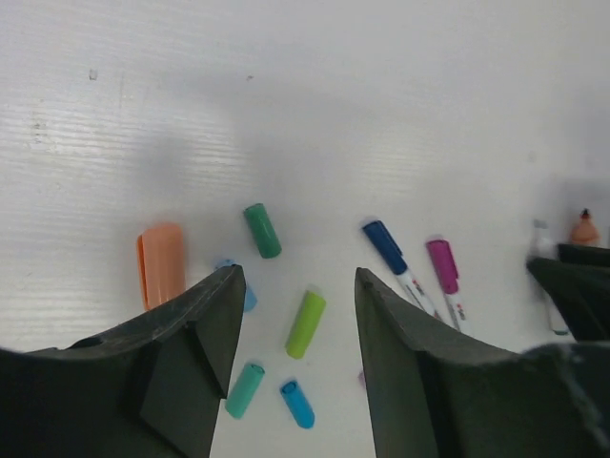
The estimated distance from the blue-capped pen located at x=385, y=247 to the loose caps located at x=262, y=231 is 3.2 inches.
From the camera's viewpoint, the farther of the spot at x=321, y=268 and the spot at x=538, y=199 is the spot at x=538, y=199.
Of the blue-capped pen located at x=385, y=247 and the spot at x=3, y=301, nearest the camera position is the spot at x=3, y=301.
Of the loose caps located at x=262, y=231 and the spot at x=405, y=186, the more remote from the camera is the spot at x=405, y=186.
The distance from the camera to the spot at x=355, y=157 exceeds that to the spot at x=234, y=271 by 3.7 inches.
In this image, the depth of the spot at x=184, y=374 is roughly 3.3 inches.
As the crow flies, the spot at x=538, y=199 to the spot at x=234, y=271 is 10.3 inches.
